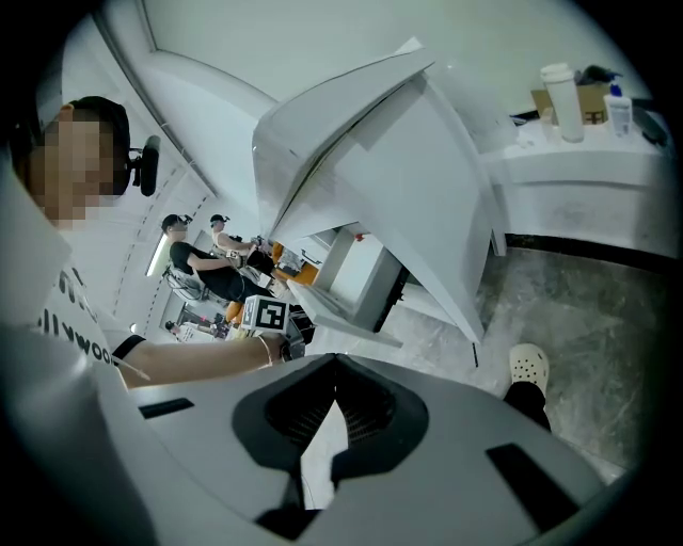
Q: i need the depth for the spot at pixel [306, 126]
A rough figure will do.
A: 4 in or so.
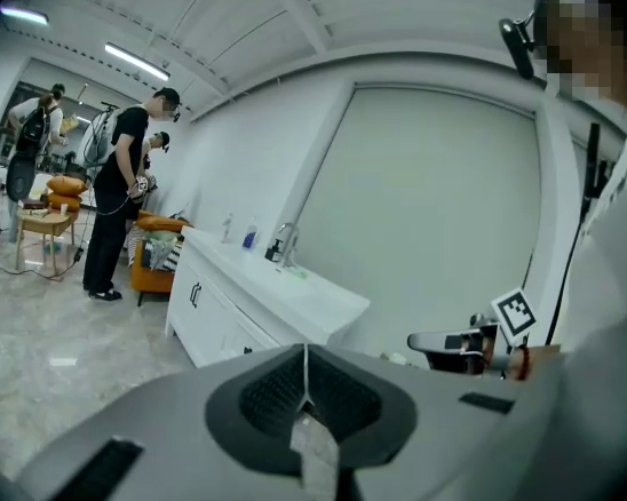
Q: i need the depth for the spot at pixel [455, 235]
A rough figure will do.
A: 32 in or so.
